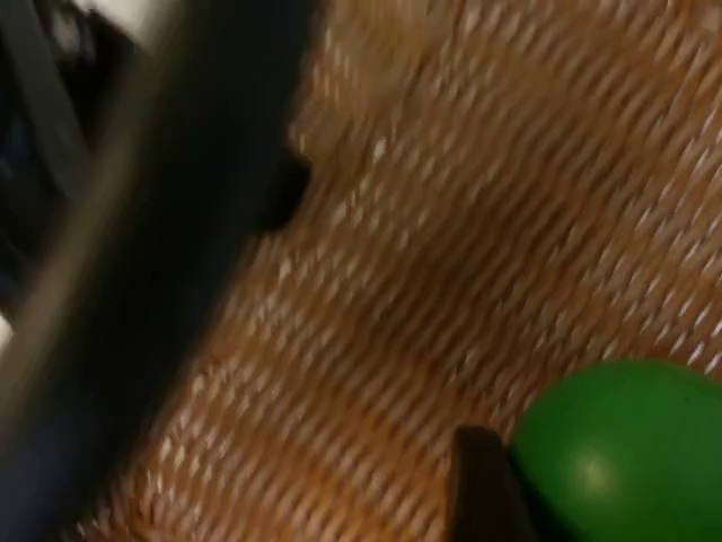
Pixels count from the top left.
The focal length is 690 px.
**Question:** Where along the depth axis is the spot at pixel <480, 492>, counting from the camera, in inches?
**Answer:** 3.7 in

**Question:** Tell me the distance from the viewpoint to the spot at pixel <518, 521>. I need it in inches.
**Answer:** 3.5 in

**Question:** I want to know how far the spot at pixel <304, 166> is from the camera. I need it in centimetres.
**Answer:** 21.9 cm

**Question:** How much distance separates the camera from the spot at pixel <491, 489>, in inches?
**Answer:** 3.7 in

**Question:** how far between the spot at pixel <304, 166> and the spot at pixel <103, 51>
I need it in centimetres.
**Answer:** 9.6 cm

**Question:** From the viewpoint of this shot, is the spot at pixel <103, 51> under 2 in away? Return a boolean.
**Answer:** false

